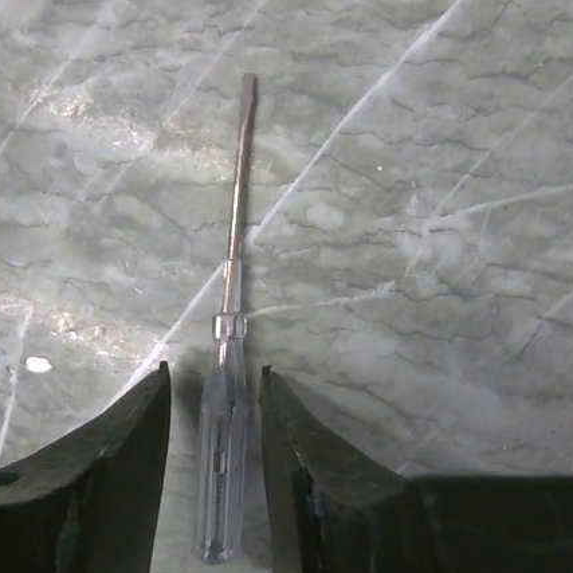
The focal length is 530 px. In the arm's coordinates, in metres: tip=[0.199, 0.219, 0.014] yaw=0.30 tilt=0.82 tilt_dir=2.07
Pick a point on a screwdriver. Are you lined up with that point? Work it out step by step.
Screwdriver: pixel (224, 415)
Going straight down, the gripper lands at: (217, 380)
Offset right in the picture ≈ 0.002 m
Offset up in the picture ≈ -0.010 m
Picture right, in the arm's axes = (cos(yaw), sin(yaw)) = (cos(0.30), sin(0.30)) = (0.955, 0.296)
Picture up, in the arm's axes = (-sin(yaw), cos(yaw)) = (-0.296, 0.955)
Move = offset right * picture right + offset up * picture up = 0.002 * (0.955, 0.296) + (-0.010) * (-0.296, 0.955) = (0.005, -0.009) m
Target = tip + move = (0.199, 0.219) + (0.005, -0.009) = (0.204, 0.210) m
Length of the move = sqrt(0.005^2 + (-0.009)^2) = 0.010 m
Lined up (within 0.02 m)? 0.010 < 0.02, so yes
